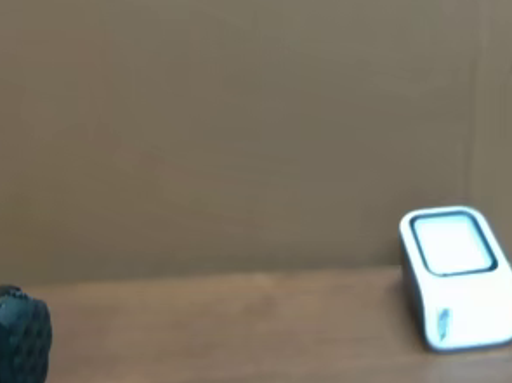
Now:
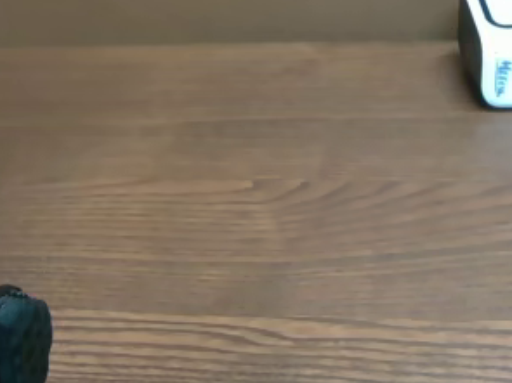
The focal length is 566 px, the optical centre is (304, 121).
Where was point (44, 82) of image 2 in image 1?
hidden
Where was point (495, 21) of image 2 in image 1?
[432, 270]
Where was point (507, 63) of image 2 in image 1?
[446, 310]
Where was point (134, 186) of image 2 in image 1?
out of view
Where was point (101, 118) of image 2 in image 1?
[70, 381]
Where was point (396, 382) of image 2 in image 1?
out of view
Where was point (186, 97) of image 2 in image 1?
[153, 349]
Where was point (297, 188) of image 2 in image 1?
out of view
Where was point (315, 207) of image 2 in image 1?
out of view
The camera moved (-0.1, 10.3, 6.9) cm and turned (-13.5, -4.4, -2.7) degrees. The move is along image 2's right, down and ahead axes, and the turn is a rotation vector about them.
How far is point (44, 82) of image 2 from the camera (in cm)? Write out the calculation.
In image 1: hidden, so can't triangulate
Depth by eye ≈ 57.0 cm
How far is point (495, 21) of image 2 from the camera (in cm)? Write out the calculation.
In image 1: (432, 270)
Lens distortion: small
Without the rotation = (432, 270) rotated by (13.5, 4.4, 2.7) degrees = (469, 142)
Parallax in y = 142 − 21 = 121 px
Pixels from centre = 142 − 121 = 21 px
Depth = (focal length × move down − pixels from centre × move ahead) ÷ parallax = (566 × 10.3 − 21 × 6.9) ÷ 121 = (5829.8 − 144.9) ÷ 121 = 5684.9 ÷ 121 = 47.0 cm
